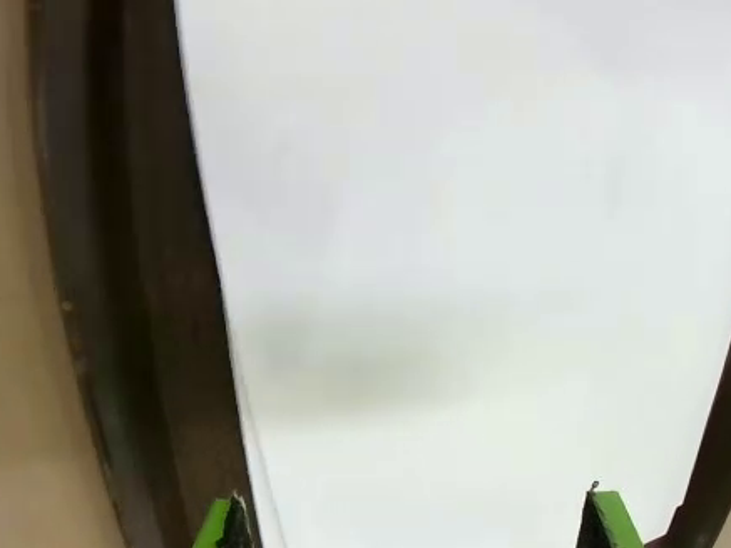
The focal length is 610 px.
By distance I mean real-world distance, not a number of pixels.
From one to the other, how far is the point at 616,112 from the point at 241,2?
0.124 m

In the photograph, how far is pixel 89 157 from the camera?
5.31 inches

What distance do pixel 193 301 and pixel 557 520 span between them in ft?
0.651

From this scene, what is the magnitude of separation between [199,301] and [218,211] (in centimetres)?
2.6

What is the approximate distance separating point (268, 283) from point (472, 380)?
8.2 cm

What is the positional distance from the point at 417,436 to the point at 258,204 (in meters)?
0.102

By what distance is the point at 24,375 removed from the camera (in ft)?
0.520

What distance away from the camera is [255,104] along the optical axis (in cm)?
15.0

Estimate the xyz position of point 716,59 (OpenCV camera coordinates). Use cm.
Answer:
(13.0, -8.3, 19.0)

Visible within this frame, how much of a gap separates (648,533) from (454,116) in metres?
0.264

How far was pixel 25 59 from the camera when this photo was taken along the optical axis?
13.0cm

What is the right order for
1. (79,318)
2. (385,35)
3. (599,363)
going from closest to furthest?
(79,318) < (385,35) < (599,363)

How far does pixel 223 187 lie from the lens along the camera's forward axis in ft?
0.508

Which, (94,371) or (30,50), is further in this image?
(94,371)

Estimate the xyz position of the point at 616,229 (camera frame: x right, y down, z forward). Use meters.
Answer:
(0.089, -0.017, 0.203)

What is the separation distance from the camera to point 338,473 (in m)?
0.202

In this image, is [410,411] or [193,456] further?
[410,411]

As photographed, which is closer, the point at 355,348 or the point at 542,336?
the point at 355,348

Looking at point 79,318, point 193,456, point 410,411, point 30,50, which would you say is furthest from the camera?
point 410,411

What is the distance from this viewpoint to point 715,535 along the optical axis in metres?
0.282

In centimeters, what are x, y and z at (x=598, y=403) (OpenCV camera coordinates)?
(9.6, 5.3, 23.4)

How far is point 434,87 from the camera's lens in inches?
6.42

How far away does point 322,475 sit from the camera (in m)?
0.200
